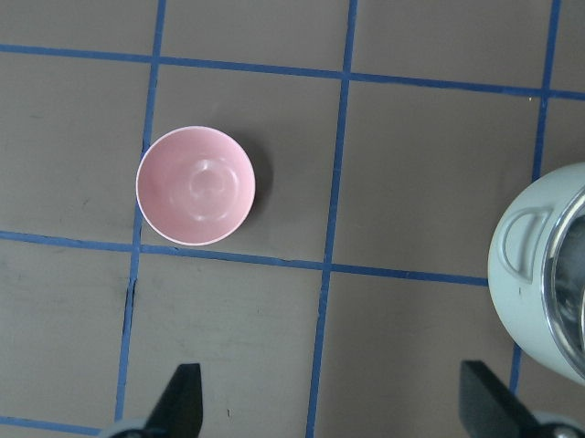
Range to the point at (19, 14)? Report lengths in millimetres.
541 mm.

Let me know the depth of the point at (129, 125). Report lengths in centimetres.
53.4 cm.

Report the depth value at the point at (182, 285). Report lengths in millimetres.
530 mm.

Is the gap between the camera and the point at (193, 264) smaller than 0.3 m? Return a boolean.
False

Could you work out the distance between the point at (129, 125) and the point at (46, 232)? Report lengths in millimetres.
173 mm.

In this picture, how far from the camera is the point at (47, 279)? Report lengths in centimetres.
53.7 cm.

